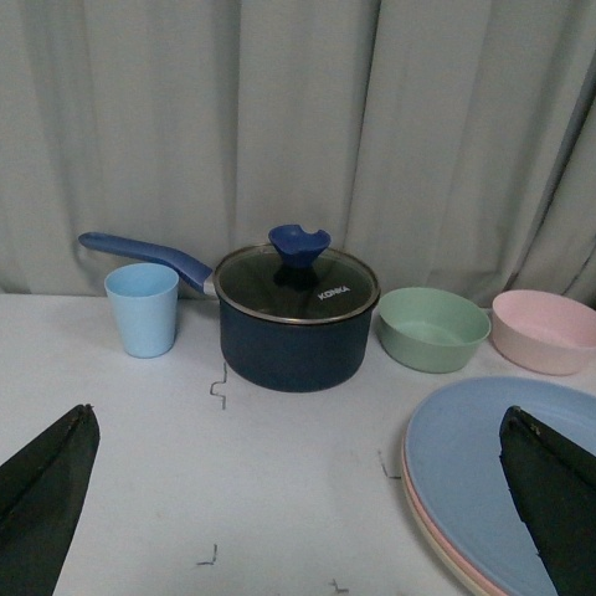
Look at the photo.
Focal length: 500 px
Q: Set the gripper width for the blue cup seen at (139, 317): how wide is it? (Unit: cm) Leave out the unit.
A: 6.3
